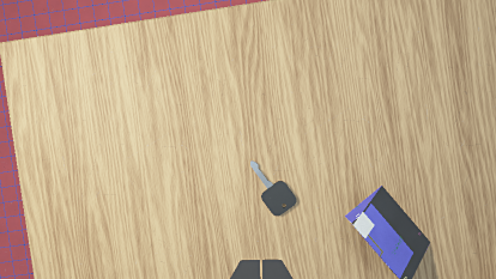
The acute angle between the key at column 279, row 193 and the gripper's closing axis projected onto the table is 54 degrees.
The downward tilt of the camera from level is 86 degrees.
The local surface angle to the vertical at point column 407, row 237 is 49 degrees.
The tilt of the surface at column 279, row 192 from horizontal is 0 degrees.
